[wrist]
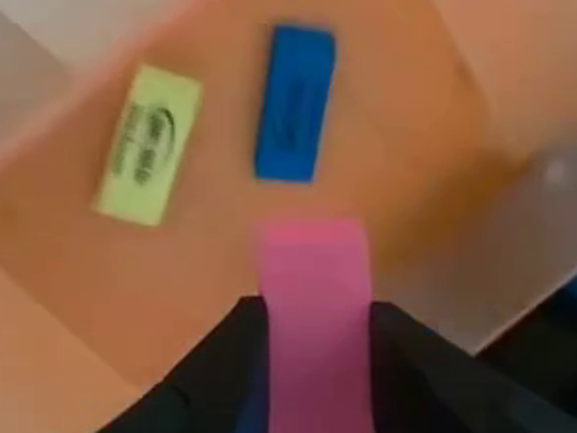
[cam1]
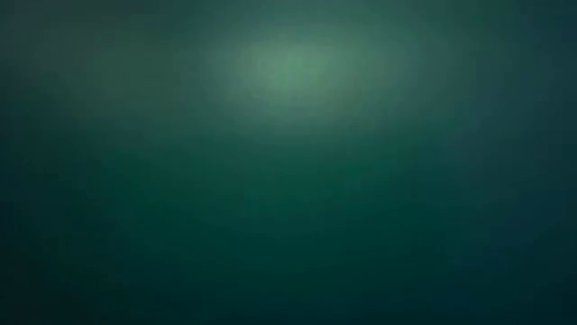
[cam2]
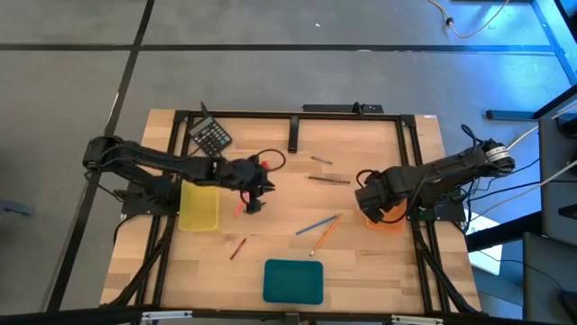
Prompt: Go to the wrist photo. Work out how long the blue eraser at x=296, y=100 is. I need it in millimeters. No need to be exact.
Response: 54

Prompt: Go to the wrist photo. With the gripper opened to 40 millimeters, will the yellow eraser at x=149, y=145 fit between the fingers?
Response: Yep

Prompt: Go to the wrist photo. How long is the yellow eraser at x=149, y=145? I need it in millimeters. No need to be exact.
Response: 52

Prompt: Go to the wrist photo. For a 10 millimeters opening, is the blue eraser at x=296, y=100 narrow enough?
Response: Nope

